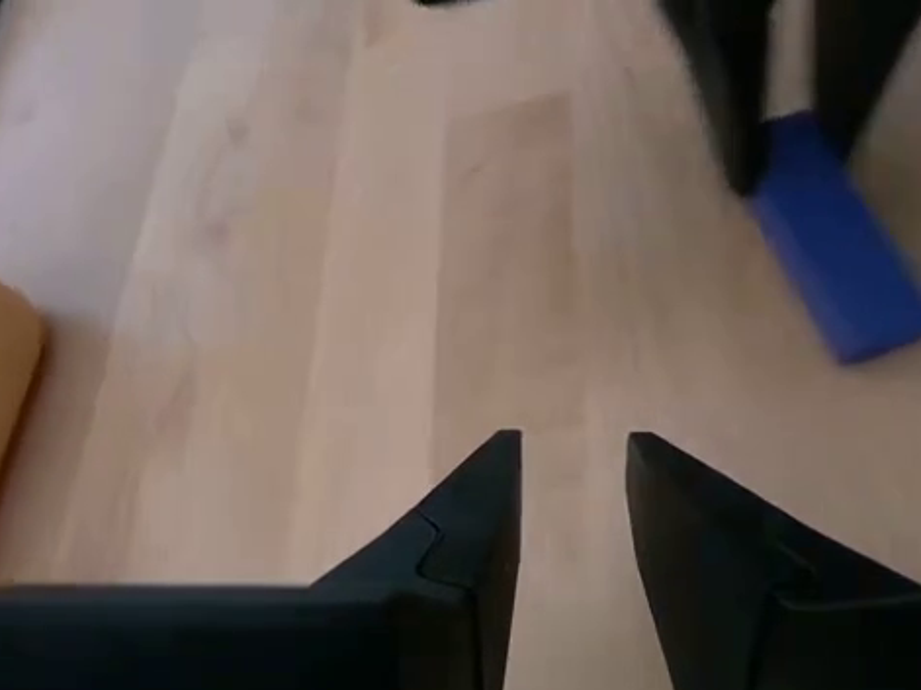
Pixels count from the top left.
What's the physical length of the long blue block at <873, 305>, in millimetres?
66 millimetres
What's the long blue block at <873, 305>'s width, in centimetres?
2.6 centimetres
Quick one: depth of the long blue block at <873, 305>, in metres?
0.164 metres
